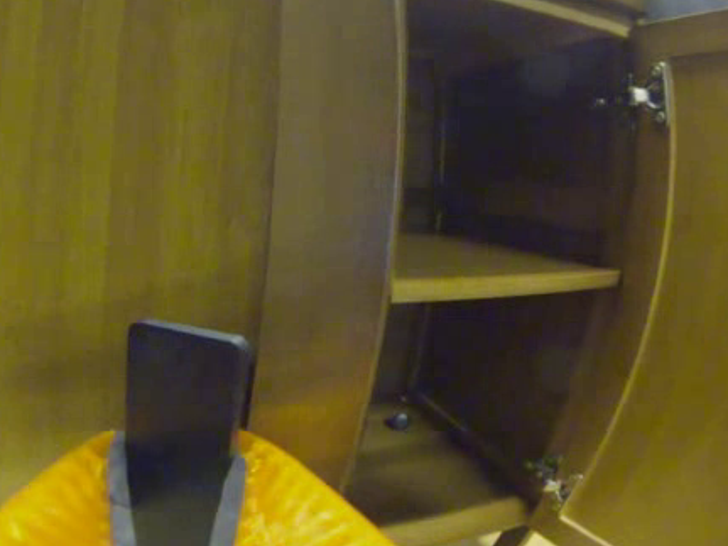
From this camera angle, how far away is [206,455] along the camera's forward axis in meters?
0.103

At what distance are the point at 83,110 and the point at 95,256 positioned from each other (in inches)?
1.62

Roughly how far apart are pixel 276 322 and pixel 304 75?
6.0 cm

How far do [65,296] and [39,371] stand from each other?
0.085 feet

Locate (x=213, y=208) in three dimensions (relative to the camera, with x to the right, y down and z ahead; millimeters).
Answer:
(-33, -16, 114)

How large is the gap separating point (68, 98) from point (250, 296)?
0.071 m

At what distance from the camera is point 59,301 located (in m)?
0.119

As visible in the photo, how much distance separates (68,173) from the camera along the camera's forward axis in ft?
0.374

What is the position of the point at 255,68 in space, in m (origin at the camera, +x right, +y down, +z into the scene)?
(-0.021, -0.050, 0.107)

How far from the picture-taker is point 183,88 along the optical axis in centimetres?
10.9

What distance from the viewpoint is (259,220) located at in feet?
0.376

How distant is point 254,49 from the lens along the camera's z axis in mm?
105

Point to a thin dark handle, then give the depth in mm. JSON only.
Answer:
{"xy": [184, 421], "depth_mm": 103}

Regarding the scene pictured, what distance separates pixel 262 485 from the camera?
0.338ft

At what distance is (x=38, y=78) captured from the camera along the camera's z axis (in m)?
0.109
